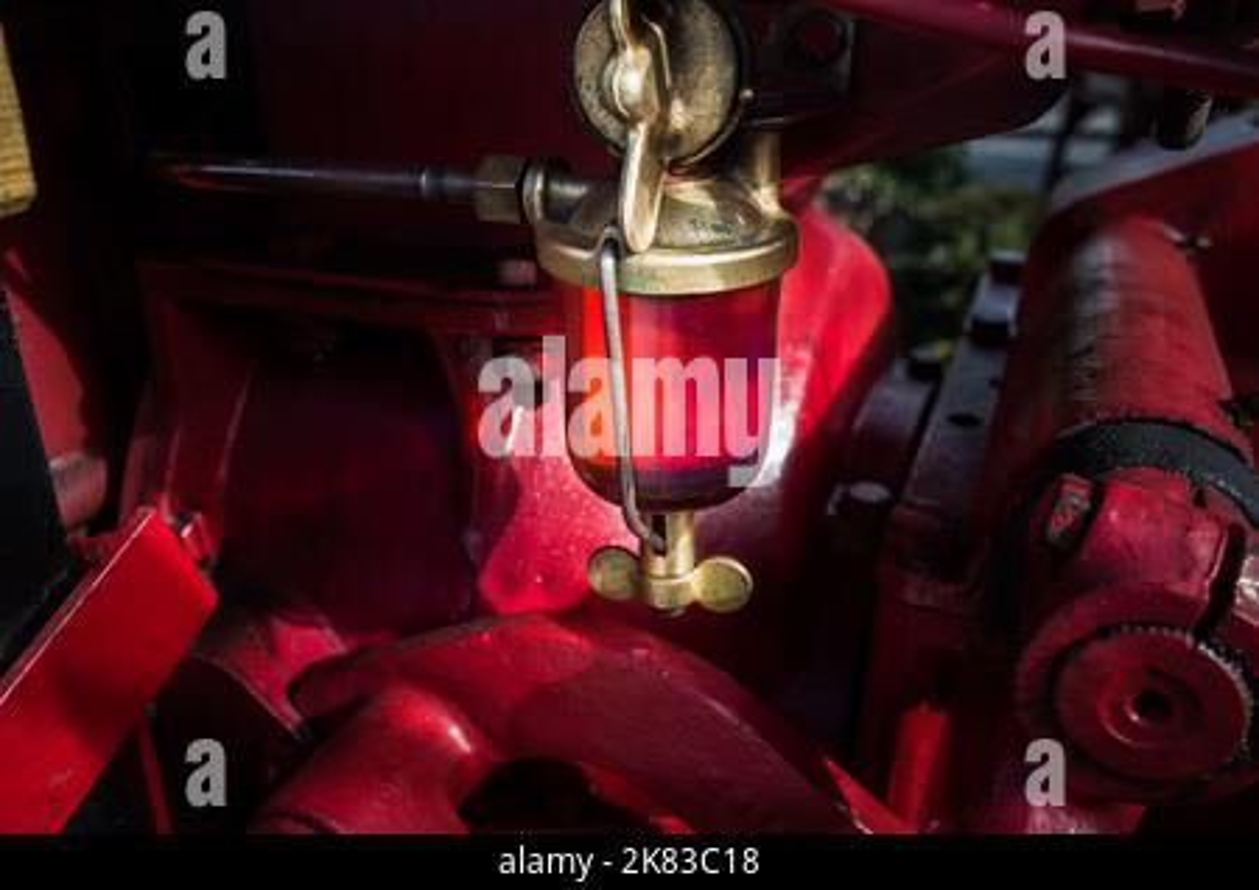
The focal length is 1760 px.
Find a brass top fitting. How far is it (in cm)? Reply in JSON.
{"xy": [686, 230], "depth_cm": 40.5}
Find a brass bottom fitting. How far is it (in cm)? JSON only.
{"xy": [670, 572], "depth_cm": 44.5}
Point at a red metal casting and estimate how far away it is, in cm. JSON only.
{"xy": [558, 720], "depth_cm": 50.7}
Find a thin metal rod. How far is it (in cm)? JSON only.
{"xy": [314, 177], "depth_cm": 47.3}
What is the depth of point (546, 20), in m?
0.49
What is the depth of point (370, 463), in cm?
55.8
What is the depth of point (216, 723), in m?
0.56
